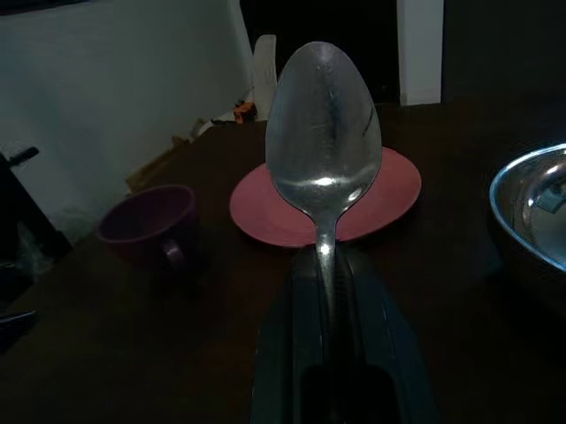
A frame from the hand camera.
The actual distance between point (248, 202) and point (310, 325) is close to 346 millimetres.
The scene depth at point (310, 325) is 72 millimetres.
Weighing point (172, 223) against point (248, 202) for camera distance, the nearer is point (172, 223).
Point (444, 289) sits 270 millimetres from the camera.
Out of point (297, 54) and point (286, 345), closest to the camera is point (286, 345).
Seen from the camera, point (201, 409) lies at a depth of 231 millimetres.
